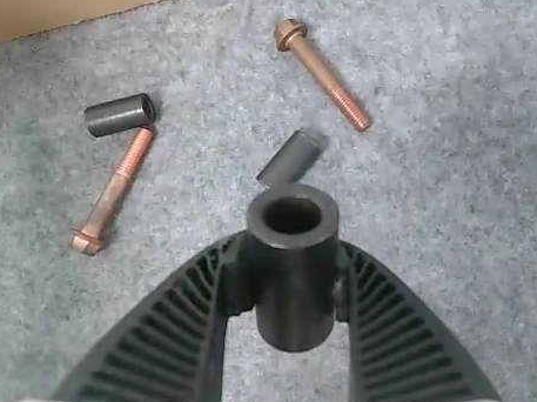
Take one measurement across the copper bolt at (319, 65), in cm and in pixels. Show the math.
True size ≈ 7.3 cm
Opposite edges: (278, 24), (371, 118)
Size in the image = √((371 - 278)² + (118 - 24)²) = 132 px
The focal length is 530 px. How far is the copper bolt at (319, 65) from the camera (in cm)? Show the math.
Distance = focal length × true size / size in the image = 530 × 7.3 / 132 = 29.3 cm
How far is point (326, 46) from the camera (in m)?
0.304
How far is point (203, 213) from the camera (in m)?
0.291
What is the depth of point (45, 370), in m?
0.281
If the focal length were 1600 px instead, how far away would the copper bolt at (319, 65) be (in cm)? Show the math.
Distance = focal length × true size / size in the image = 1600 × 7.3 / 132 = 88.5 cm
